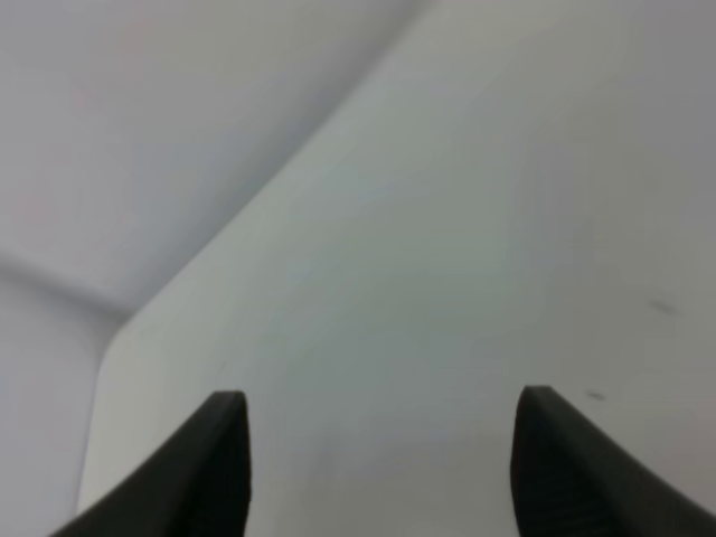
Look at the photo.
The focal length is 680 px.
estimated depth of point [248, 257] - 47.2 centimetres
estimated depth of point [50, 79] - 47.3 centimetres
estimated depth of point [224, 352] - 42.5 centimetres
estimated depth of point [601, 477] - 9.5 centimetres
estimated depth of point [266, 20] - 43.5 centimetres
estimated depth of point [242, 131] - 51.3 centimetres
